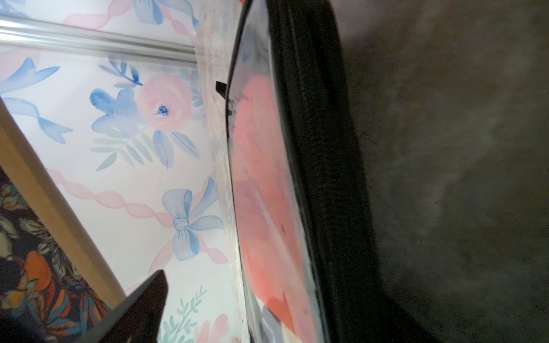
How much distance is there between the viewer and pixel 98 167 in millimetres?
388

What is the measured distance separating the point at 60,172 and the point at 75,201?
5.8cm

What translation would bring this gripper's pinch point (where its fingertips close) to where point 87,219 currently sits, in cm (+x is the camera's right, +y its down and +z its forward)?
(-33.2, 3.3, 26.4)

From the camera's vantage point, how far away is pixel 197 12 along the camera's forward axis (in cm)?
43.6

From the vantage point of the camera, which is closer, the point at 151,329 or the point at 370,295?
the point at 370,295

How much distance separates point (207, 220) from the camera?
451 mm

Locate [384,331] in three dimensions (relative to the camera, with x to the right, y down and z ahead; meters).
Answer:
(0.039, 0.048, 0.062)

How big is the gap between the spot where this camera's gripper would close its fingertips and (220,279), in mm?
399

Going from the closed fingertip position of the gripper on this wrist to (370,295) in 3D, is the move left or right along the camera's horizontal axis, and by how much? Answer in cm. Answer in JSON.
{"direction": "right", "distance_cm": 3.3}

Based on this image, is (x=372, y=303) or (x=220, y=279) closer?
(x=372, y=303)

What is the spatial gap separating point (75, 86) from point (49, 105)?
58 mm

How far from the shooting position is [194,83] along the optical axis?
0.509 metres

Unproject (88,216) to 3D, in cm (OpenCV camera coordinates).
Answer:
(-33.0, 7.9, 36.1)

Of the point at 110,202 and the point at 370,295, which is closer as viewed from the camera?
the point at 370,295

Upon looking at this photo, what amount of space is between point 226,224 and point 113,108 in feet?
1.132

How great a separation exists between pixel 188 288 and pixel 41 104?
0.443 metres

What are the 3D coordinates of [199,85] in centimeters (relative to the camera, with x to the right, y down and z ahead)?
(-17.3, -21.5, 51.4)

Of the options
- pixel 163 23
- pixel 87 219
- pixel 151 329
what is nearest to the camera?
pixel 151 329

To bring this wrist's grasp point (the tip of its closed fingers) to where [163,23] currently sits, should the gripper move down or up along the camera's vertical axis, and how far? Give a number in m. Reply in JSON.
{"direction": "up", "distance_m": 0.357}

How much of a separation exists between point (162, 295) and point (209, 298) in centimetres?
39.7

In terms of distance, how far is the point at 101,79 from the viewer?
1.394 feet

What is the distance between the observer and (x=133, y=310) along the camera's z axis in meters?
0.071

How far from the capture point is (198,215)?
44.7 cm

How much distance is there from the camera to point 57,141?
36.8 centimetres

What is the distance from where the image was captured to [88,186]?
1.222 feet

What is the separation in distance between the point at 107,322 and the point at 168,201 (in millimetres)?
397

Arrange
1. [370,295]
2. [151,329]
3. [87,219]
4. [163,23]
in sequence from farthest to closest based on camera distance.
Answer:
1. [163,23]
2. [87,219]
3. [151,329]
4. [370,295]
